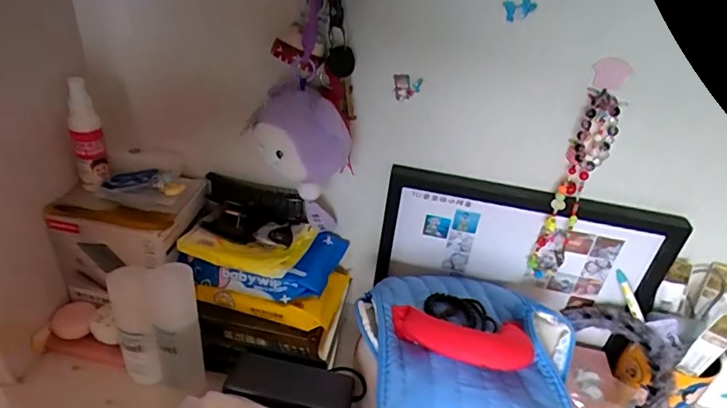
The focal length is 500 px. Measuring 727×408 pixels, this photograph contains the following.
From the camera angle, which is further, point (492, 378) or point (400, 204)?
point (400, 204)

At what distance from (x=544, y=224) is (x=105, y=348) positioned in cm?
51.6

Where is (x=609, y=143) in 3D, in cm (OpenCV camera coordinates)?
(24.4, -6.0, 49.5)

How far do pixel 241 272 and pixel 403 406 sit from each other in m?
0.225

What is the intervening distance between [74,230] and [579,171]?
537mm

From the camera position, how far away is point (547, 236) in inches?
21.72

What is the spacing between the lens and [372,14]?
1.614ft

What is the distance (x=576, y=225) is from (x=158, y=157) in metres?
0.503

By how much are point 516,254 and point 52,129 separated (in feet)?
1.790

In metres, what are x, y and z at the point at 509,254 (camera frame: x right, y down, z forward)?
(0.172, 0.060, 0.588)

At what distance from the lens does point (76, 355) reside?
573 mm

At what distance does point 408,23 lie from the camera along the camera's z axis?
516mm

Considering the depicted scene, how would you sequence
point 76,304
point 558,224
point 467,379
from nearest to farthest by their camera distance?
point 467,379, point 558,224, point 76,304

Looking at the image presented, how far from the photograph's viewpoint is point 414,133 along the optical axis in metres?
0.593

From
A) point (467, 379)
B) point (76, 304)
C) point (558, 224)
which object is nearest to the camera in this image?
point (467, 379)

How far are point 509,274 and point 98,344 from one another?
1.604ft

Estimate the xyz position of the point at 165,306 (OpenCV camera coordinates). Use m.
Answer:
(-0.191, 0.099, 0.483)

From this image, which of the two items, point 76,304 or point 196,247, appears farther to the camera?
point 76,304

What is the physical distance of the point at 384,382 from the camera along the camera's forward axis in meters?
0.442

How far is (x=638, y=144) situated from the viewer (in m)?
0.499

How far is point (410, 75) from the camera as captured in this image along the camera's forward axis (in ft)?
1.741

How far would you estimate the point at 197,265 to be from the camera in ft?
1.854
